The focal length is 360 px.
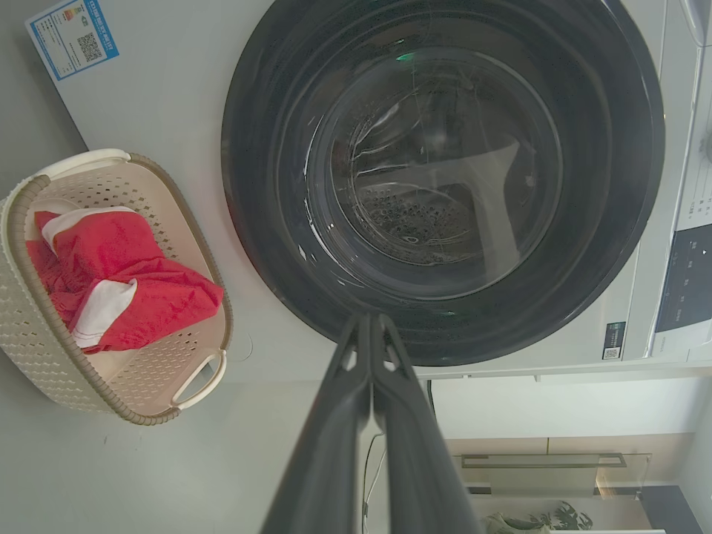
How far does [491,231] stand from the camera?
45.8 cm

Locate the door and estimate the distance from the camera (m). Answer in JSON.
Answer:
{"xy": [441, 178], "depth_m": 0.456}

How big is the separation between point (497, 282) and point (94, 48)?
0.550m

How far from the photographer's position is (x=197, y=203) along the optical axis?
18.41 inches

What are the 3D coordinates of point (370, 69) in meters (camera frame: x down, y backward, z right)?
(-0.209, -0.390, 0.016)

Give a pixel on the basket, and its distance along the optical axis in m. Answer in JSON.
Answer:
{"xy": [1, 289], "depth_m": 0.273}

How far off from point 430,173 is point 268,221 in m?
0.208

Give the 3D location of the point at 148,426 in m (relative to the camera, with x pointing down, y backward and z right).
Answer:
(0.266, -0.588, -0.344)

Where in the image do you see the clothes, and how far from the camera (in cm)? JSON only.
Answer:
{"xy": [126, 282], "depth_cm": 34.9}

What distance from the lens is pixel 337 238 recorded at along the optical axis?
1.595 ft

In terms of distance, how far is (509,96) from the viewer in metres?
0.389

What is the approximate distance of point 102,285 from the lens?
0.317m

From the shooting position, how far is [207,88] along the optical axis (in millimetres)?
408

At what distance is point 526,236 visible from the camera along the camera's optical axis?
1.452 feet

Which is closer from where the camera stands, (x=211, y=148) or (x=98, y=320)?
(x=98, y=320)

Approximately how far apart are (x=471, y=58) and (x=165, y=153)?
0.365 m

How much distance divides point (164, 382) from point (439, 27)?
484 mm

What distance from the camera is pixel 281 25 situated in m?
0.353

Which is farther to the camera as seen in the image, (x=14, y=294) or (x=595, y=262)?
(x=595, y=262)
